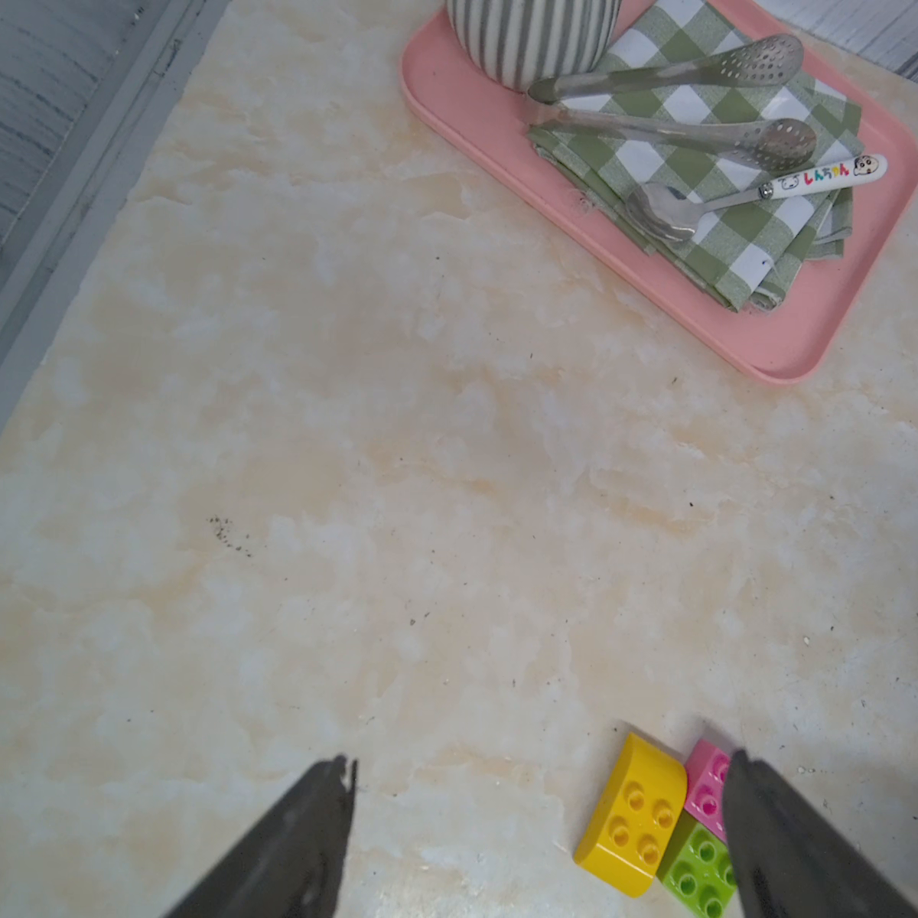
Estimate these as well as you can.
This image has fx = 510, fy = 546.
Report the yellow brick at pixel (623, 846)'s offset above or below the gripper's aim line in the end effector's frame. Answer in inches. down by 6.3in
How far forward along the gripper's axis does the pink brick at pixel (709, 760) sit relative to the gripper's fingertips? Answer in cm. 10.8cm
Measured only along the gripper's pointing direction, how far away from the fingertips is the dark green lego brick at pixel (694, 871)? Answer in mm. 76mm
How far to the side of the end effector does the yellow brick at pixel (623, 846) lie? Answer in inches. right by 1.8in
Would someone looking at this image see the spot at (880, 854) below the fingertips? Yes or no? yes
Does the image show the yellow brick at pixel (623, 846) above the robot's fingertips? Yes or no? no
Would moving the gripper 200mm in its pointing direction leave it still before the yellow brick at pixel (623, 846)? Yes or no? no
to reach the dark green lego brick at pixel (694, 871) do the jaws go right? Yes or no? yes
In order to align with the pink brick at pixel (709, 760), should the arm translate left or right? right
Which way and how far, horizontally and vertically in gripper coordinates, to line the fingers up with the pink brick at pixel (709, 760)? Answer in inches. right by 3.6in; down by 5.5in
